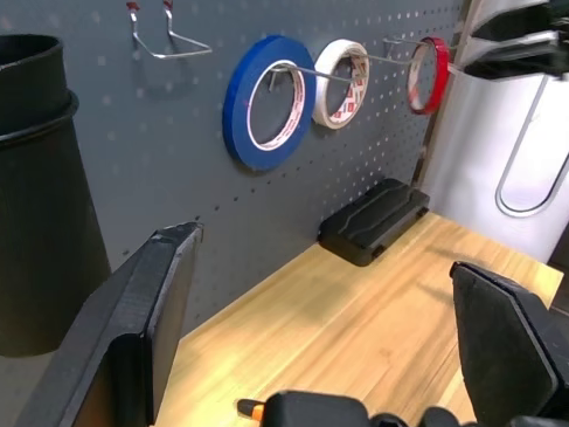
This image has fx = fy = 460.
> Which one is closer up, the spot at pixel (71,7) or the spot at pixel (307,335)?
the spot at pixel (71,7)
> Between the spot at pixel (557,386) and the spot at pixel (366,66), which is nearer the lens?
the spot at pixel (557,386)
> Depth of the spot at pixel (335,198) from the viewer?
61.9 cm
